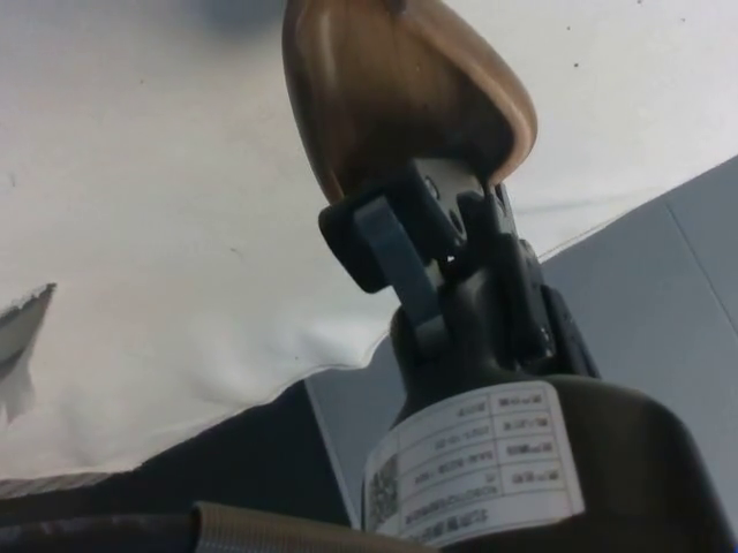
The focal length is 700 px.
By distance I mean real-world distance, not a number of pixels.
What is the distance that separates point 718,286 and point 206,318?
0.929 m

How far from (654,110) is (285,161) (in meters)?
0.255

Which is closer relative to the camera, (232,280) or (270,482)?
(232,280)

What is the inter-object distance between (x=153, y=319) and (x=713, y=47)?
0.390m

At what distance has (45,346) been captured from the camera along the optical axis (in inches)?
18.01

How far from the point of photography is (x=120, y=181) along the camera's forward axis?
323 mm

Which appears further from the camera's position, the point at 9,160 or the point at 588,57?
the point at 588,57

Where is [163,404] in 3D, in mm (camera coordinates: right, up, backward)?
(-202, -113, -683)

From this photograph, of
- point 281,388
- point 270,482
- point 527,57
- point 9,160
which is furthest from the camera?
point 270,482

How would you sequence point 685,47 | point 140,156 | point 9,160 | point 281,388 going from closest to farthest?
point 9,160 < point 140,156 < point 685,47 < point 281,388

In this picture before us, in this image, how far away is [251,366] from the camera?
67.5cm

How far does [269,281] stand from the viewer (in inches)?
19.57

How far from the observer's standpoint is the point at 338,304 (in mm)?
602

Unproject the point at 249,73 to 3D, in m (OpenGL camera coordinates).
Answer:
(-0.049, 0.087, -0.285)

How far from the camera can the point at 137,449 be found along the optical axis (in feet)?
2.710

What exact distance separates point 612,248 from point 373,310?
0.710 m

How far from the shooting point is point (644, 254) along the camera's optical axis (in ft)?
3.930

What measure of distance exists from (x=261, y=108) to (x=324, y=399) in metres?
1.184

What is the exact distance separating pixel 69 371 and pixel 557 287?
92.8 cm

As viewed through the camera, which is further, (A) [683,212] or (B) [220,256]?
(A) [683,212]

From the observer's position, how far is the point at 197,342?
56.0 centimetres

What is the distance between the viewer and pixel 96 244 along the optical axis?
36.6 cm

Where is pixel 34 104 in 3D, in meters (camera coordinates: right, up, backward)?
(-0.124, 0.068, -0.259)
